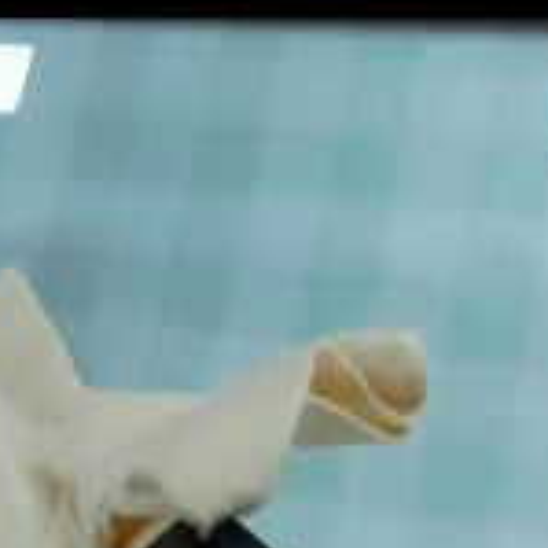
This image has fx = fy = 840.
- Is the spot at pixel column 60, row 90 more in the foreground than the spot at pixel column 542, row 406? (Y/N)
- N
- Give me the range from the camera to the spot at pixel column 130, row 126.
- 49.9 cm
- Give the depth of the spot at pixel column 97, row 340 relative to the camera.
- 45.7 cm
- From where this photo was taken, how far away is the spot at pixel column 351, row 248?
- 46.0 cm
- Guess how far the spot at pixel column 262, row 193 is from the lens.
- 47.6 cm
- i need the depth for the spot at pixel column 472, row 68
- 48.1 cm
